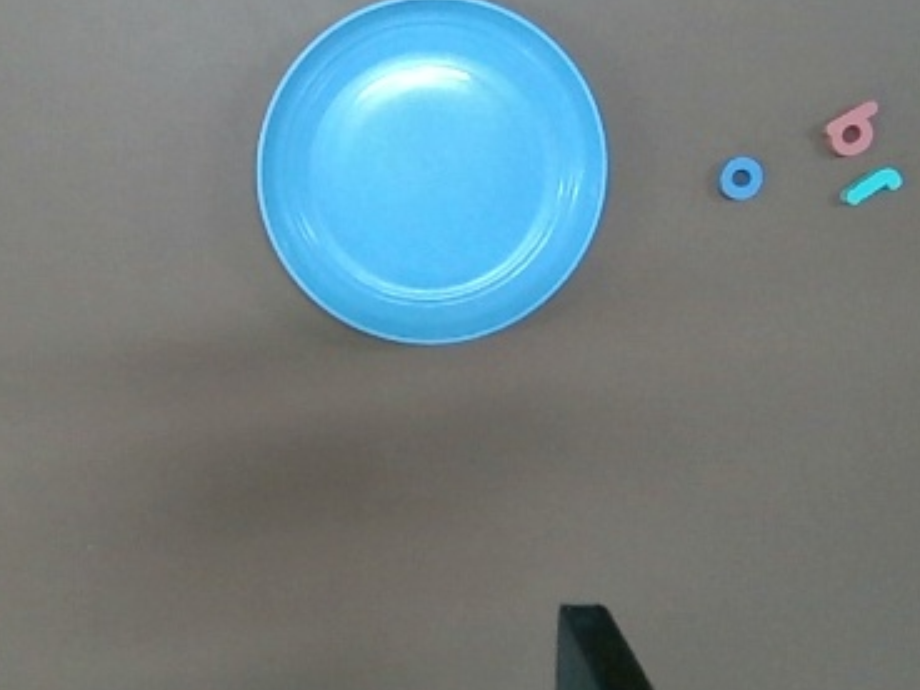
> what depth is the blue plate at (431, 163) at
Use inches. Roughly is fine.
22 in
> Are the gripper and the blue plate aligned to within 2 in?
no
